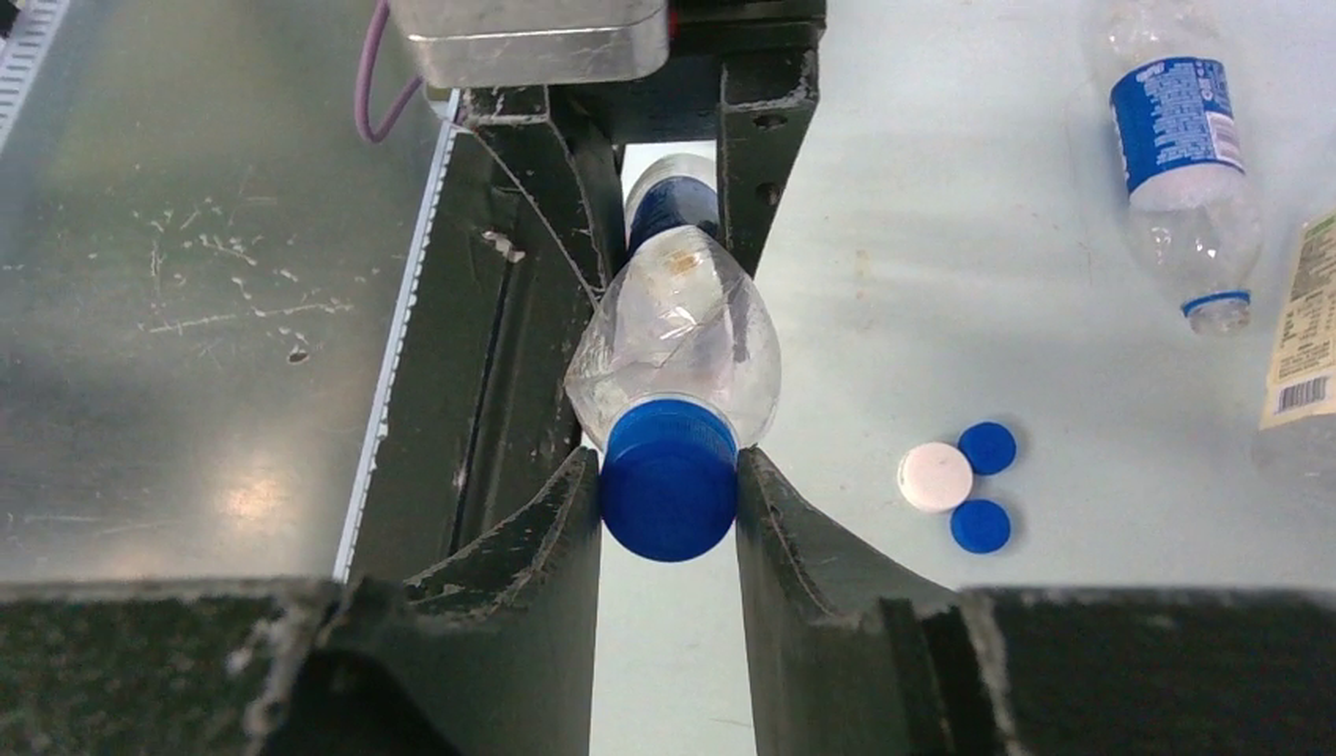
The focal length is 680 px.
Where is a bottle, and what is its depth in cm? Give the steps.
Location: (675, 366)
Edges: (588, 327), (776, 393)
Apparent span = √((776 − 588)² + (393 − 327)²) = 199 px
Physical span ≈ 5.5 cm
Depth = focal length × physical span / apparent span = 680 × 5.5 / 199 = 18.8 cm
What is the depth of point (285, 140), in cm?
49.0
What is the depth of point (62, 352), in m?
0.452
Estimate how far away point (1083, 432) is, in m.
0.397
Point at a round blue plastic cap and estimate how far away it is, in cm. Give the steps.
Location: (980, 523)
Edges: (950, 526), (1010, 526)
Apparent span = 1010 − 950 = 60 px
Physical span ≈ 3.2 cm
Depth = focal length × physical span / apparent span = 680 × 3.2 / 60 = 36.3 cm
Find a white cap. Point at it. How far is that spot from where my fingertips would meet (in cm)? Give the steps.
Where the fingertips would meet: at (670, 460), depth ≈ 14.9 cm
White cap: at (935, 476), depth ≈ 38.7 cm
Ahead = object depth − fingertip depth = 38.7 − 14.9 = 23.8 cm
Right of the fingertips ≈ 15.0 cm
Down from the fingertips ≈ 3.8 cm
Straight-line distance = √(ahead² + right² + down²) = √(23.8² + 15.0² + 3.8²) = 28.4 cm
